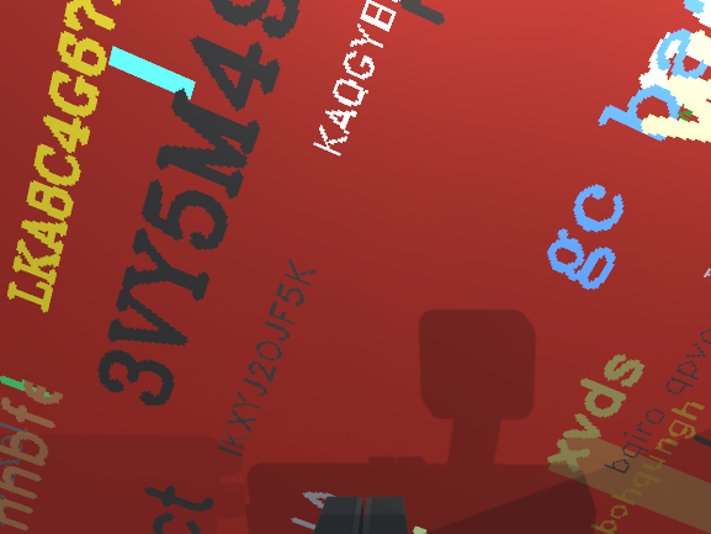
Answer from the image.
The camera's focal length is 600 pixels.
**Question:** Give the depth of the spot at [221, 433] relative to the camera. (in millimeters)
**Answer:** Somewhere near 209 millimeters.

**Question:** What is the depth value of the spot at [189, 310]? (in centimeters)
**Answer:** Around 19 centimeters.

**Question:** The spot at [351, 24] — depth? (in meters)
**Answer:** About 0.16 meters from the camera.

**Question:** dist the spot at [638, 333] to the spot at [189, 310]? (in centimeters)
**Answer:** Roughly 14 centimeters in a straight line.

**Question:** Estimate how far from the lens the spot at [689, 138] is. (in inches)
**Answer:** 6 inches or so.

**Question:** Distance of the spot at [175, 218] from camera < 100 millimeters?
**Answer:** No.

